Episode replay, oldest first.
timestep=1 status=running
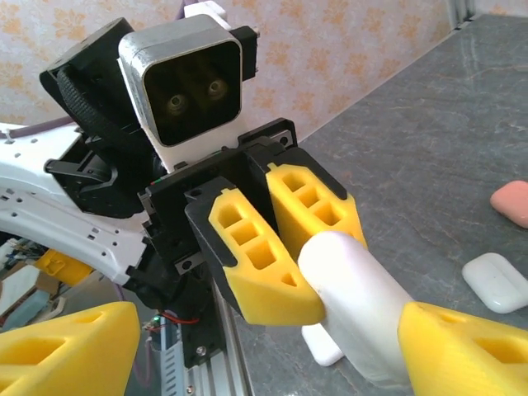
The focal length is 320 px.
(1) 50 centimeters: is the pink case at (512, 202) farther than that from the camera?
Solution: no
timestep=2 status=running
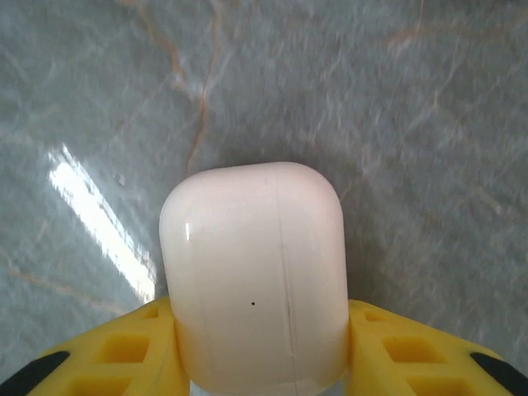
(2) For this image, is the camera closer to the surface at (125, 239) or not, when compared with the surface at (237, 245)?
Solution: no
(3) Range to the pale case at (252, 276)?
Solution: Around 7.2 centimeters.
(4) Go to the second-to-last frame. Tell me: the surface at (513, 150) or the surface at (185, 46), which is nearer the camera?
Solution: It's the surface at (185, 46).
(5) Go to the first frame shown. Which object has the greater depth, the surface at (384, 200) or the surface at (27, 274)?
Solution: The surface at (27, 274) is further away.
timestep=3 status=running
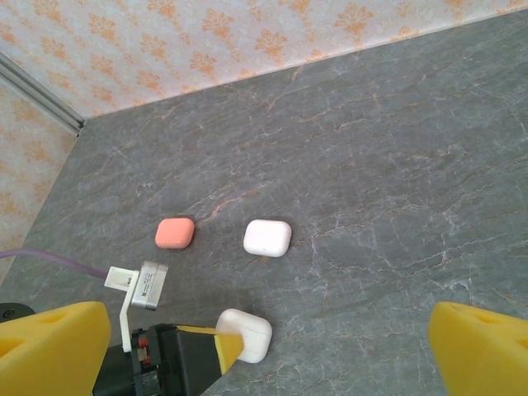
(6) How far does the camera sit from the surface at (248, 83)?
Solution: It's 59.0 centimeters away.
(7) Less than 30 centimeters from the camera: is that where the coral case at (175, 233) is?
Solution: no
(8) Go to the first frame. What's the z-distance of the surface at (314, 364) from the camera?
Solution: Close to 37.7 centimeters.
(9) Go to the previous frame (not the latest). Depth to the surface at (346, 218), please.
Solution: The surface at (346, 218) sits about 9.1 centimeters away.
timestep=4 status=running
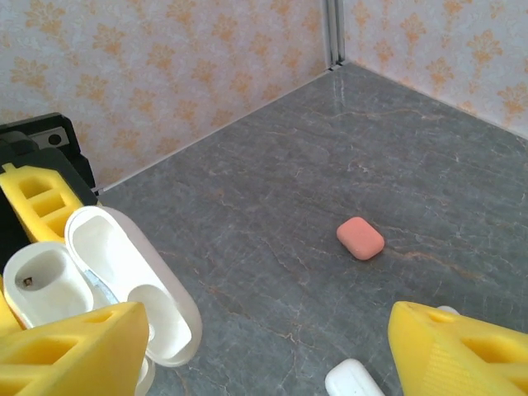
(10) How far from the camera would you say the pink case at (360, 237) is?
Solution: Close to 41.6 centimeters.
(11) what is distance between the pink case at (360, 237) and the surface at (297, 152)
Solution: It's about 22.4 centimeters.
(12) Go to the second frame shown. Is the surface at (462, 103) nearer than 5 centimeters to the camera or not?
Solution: no
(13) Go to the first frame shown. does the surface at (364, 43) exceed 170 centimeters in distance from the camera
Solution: no
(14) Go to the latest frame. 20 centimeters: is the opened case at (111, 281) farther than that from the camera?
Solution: no
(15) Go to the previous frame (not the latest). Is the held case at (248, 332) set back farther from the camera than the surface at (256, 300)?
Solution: no
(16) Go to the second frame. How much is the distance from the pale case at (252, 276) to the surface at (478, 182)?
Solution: Roughly 6.7 centimeters.
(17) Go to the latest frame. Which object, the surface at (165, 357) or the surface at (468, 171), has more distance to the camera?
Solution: The farther one is the surface at (468, 171).
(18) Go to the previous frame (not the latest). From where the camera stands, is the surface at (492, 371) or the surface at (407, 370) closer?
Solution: Going with the surface at (492, 371).
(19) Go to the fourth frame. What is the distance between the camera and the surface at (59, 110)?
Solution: I'd estimate 59.5 centimeters.
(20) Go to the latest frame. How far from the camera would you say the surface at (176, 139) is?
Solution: I'd say 75.0 centimeters.
